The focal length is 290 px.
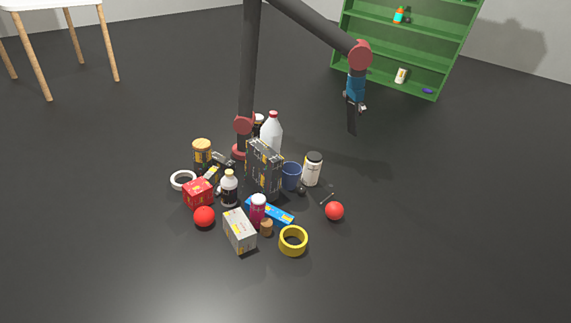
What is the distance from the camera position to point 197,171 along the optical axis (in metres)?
1.219

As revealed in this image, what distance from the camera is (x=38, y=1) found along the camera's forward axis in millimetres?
1359

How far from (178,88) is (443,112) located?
1.787m

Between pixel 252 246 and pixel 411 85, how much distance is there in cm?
194.4

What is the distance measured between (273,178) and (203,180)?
263mm

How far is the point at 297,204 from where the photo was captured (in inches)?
46.42

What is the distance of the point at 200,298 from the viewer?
84.1cm

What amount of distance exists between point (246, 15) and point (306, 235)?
0.774 meters

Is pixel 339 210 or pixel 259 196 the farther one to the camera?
pixel 339 210

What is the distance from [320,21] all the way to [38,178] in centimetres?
119.5

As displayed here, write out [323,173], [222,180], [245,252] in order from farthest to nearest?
[323,173]
[222,180]
[245,252]

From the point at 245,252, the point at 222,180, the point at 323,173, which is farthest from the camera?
the point at 323,173

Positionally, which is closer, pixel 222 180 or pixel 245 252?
pixel 245 252

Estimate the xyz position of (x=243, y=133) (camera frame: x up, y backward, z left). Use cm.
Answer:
(12.1, -126.9, 18.2)

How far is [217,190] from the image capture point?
115.1cm

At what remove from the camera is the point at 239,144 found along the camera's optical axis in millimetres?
1328

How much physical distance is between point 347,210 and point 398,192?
0.294 m

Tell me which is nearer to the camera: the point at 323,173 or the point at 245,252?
the point at 245,252

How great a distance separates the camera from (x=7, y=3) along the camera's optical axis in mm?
1287

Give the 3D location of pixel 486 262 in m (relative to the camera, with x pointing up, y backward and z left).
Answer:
(-0.365, -1.065, -0.729)

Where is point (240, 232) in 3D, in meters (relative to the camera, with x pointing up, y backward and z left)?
(-0.227, -0.938, 0.143)

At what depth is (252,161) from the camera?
1.142 metres

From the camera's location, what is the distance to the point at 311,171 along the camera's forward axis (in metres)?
1.213
